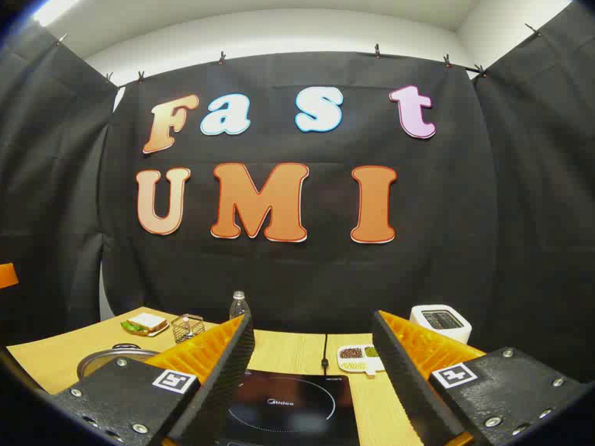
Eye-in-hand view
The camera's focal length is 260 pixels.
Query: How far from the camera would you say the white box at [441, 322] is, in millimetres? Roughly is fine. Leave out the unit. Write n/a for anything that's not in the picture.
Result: 476
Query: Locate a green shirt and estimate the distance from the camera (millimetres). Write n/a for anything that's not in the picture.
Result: n/a
